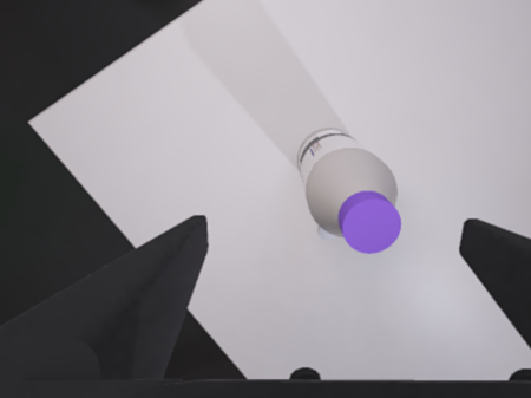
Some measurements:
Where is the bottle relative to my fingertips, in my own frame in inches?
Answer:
0.6 inches to the right, 0.0 inches up and 2.0 inches forward.
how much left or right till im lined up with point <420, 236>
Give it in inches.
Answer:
4.5 inches to the right.
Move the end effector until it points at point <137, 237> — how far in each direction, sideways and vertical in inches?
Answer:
6.4 inches to the left and 3.5 inches down.
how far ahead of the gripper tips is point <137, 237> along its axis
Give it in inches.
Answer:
About 6.8 inches.
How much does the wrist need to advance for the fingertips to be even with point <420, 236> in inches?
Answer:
About 7.1 inches.
